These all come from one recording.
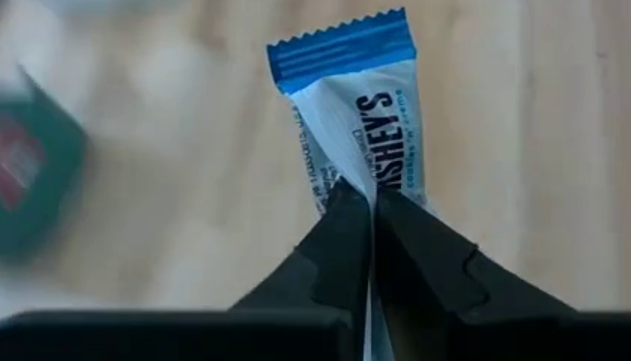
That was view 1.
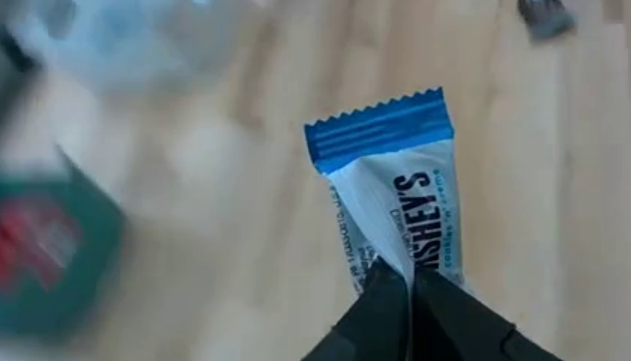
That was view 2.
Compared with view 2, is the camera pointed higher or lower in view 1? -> Lower.
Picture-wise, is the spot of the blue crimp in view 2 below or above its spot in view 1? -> Below.
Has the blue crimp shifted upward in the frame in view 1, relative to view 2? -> Yes.
